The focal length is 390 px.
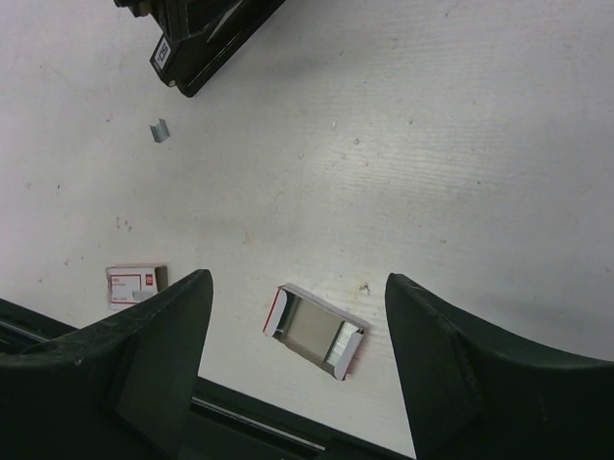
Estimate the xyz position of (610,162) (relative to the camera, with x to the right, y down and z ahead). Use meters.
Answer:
(0.164, -0.036, 0.207)

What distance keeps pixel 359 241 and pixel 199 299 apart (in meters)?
0.15

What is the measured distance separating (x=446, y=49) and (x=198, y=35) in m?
0.17

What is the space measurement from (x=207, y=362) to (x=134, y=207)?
0.16 meters

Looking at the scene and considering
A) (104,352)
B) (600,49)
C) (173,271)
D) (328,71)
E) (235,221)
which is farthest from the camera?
(173,271)

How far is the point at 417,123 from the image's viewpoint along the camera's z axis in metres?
0.25

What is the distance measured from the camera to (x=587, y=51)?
0.690 ft

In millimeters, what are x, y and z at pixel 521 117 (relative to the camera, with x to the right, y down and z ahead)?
(126, -66, 224)

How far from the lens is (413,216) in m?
0.25

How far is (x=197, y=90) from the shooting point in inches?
12.64

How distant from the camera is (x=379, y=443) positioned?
26.4cm

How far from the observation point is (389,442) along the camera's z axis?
0.855 feet

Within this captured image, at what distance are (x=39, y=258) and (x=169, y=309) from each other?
409 mm

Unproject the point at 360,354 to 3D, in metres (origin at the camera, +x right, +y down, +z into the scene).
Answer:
(0.037, 0.087, 0.267)

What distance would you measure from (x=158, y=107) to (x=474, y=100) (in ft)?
0.85

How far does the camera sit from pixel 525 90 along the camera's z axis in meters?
0.22

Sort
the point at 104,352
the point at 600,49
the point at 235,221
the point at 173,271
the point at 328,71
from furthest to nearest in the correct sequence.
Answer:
1. the point at 173,271
2. the point at 235,221
3. the point at 328,71
4. the point at 600,49
5. the point at 104,352

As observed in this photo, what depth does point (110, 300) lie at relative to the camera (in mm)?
356

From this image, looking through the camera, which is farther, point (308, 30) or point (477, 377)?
point (308, 30)

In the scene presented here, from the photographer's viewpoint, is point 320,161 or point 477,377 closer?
point 477,377

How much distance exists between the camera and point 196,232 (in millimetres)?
326

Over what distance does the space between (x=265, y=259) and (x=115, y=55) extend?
25.1cm

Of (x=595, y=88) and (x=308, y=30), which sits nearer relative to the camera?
(x=595, y=88)
